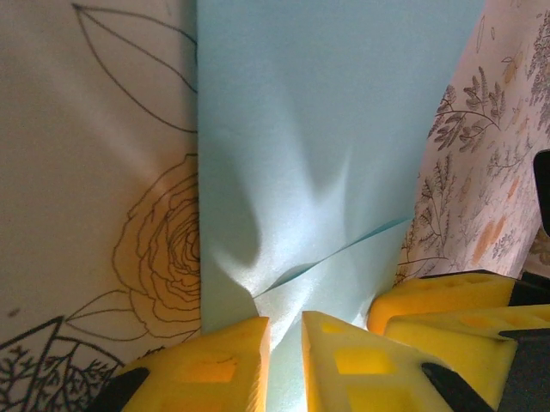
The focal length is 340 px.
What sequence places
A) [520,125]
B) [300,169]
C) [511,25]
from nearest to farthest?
1. [300,169]
2. [511,25]
3. [520,125]

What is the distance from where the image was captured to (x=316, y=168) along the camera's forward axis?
0.282 ft

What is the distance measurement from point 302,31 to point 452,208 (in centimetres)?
14.5

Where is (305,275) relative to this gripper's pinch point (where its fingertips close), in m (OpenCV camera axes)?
(0.006, -0.014, 0.006)

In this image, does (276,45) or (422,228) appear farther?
(422,228)

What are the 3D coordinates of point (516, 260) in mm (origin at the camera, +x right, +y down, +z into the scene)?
(328, 74, 456)

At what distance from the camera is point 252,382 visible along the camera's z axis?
6.1 centimetres

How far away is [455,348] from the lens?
10.3 centimetres

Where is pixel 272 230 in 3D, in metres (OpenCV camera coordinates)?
(-0.001, 0.006, 0.082)

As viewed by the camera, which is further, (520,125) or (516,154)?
(516,154)

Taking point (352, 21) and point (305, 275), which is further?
point (305, 275)

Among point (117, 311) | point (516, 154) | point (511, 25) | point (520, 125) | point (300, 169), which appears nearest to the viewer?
point (117, 311)

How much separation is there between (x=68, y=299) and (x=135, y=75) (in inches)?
1.46

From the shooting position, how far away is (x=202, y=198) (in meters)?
0.065

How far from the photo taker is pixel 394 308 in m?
0.141

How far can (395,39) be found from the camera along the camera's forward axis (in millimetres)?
91

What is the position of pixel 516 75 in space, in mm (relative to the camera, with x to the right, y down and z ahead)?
(129, -71, 179)

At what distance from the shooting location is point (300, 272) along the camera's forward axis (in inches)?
3.84

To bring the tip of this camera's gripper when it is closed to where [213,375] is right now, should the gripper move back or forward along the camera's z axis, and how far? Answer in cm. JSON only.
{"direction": "back", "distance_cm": 2.9}

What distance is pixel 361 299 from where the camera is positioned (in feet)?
0.443

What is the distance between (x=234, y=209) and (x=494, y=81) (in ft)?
0.505

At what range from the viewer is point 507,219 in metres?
0.303

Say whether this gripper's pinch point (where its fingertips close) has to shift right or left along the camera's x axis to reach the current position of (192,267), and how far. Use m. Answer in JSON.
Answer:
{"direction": "left", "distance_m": 0.019}

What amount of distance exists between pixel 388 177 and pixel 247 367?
7.9 centimetres

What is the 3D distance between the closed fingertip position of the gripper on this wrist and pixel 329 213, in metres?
0.035
